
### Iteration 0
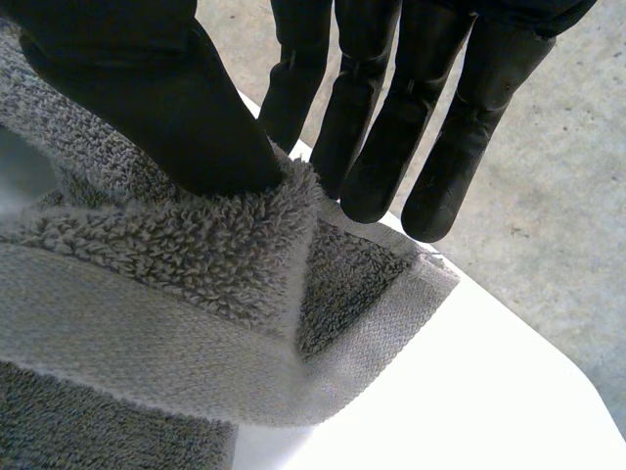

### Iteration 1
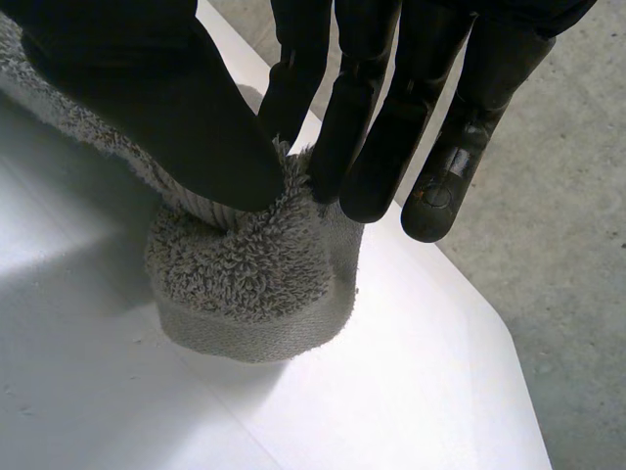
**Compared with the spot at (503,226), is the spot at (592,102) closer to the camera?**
Yes.

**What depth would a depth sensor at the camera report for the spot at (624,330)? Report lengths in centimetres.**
Close to 60.7 centimetres.

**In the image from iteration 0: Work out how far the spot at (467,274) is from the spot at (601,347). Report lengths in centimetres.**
Estimated: 22.9 centimetres.

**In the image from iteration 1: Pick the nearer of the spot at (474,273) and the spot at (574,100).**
The closer one is the spot at (574,100).

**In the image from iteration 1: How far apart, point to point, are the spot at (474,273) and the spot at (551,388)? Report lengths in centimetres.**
About 24.7 centimetres apart.

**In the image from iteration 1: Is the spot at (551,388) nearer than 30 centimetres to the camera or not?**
No.

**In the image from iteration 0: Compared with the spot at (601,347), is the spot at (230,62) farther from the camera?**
Yes.

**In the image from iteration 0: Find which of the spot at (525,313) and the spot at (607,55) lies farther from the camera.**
The spot at (525,313) is the farther one.

